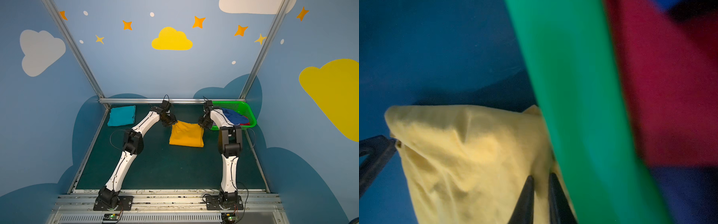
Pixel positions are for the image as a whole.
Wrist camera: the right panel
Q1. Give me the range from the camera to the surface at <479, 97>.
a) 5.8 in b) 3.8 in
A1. a) 5.8 in

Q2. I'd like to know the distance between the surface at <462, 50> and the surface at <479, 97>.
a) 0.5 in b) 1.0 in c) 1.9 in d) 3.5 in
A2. c) 1.9 in

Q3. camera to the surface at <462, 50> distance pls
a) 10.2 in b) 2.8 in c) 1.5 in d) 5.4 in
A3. d) 5.4 in

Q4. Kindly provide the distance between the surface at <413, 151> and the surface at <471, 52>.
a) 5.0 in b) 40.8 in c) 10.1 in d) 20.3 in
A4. a) 5.0 in

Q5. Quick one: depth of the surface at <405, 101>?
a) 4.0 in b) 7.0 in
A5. b) 7.0 in

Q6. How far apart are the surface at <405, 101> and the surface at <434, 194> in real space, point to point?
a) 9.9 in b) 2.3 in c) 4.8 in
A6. c) 4.8 in

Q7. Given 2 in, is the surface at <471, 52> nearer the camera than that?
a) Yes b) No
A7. b) No

